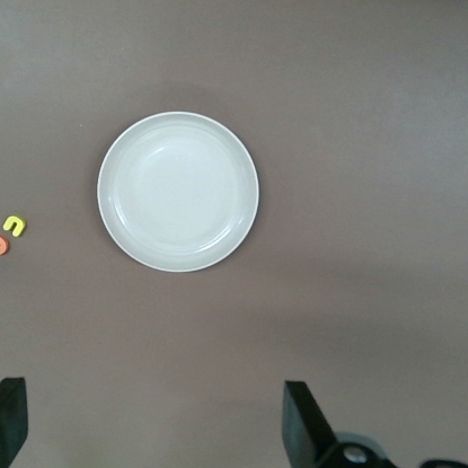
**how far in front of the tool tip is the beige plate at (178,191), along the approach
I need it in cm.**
Roughly 40.5 centimeters ahead of the tips.

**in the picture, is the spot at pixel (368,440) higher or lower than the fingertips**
In the picture, the spot at pixel (368,440) appears lower than the fingertips.

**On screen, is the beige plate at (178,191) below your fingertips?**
No.

